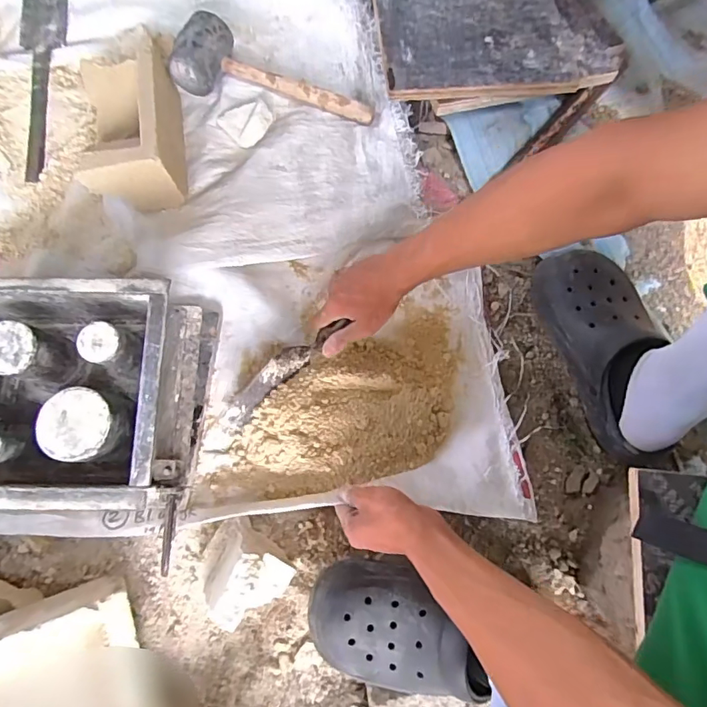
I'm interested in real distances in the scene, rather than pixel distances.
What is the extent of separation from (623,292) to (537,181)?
0.30 meters

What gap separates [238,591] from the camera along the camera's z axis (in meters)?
0.48

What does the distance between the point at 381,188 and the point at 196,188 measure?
25.6 cm

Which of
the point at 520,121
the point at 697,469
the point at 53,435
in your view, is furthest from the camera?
the point at 520,121

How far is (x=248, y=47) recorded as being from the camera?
0.70 m

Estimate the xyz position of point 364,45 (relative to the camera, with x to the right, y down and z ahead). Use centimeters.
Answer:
(1.6, -44.8, 69.8)

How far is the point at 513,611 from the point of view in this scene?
1.074 feet

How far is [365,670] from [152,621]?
24.5cm

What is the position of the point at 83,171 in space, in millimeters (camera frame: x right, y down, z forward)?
(-320, -216, 567)

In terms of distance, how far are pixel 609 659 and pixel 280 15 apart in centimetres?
84.0

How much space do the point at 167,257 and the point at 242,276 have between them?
98 mm

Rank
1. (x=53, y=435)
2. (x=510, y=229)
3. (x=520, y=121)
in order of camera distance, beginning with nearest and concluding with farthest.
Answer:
(x=510, y=229)
(x=53, y=435)
(x=520, y=121)

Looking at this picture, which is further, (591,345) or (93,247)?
(93,247)

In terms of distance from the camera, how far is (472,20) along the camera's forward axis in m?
0.64

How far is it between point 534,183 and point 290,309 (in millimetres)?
359

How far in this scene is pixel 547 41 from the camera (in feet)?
2.08

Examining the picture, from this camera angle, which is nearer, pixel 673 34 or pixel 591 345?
pixel 591 345

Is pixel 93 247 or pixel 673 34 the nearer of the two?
pixel 93 247

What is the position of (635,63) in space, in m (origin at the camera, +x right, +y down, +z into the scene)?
(0.414, -0.425, 0.704)

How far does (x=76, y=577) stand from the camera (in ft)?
1.83

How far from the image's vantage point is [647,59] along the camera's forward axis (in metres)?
0.71

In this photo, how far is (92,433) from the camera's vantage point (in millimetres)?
480

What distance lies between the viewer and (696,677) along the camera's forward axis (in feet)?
1.06
